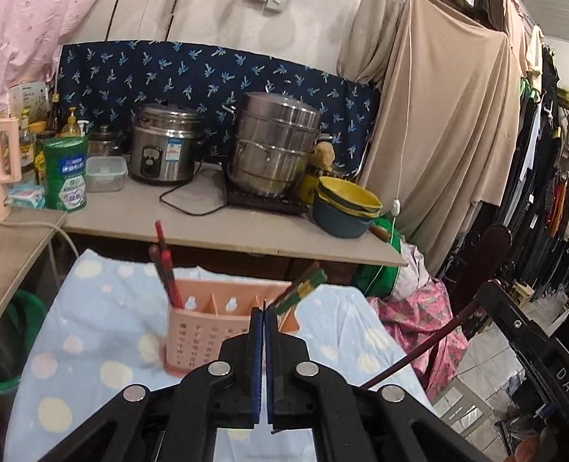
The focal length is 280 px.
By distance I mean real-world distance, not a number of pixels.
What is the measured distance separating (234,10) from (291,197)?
890mm

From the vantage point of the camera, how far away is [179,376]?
1.109 feet

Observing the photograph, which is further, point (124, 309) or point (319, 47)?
point (319, 47)

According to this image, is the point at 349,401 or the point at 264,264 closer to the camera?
the point at 349,401

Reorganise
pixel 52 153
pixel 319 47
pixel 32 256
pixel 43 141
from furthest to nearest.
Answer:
pixel 319 47
pixel 43 141
pixel 52 153
pixel 32 256

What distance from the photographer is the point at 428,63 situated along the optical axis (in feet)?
3.13

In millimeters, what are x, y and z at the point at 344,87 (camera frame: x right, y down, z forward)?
(276, -643, 1093)

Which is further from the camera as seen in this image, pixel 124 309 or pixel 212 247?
pixel 212 247

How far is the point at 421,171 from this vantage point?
1.22 meters

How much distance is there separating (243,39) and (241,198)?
75.7cm

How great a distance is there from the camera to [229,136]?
1.12 meters

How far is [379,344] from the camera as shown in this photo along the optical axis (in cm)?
53.5

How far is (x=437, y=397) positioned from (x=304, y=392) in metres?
1.16

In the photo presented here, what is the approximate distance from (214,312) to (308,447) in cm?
23.9

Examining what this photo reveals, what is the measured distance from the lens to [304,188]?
1070 mm

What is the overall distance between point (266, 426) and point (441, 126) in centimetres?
134.7

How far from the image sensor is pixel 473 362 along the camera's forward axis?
1.62 m

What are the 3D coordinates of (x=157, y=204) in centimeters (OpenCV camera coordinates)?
(-36.8, -8.0, 73.7)

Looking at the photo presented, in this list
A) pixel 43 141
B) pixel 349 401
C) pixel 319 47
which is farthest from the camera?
pixel 319 47

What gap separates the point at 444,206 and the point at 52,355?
1.54 metres

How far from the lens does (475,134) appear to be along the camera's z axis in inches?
41.35

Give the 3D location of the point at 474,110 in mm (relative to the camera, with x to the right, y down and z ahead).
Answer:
(930, -589, 997)

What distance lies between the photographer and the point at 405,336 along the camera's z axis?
938 mm
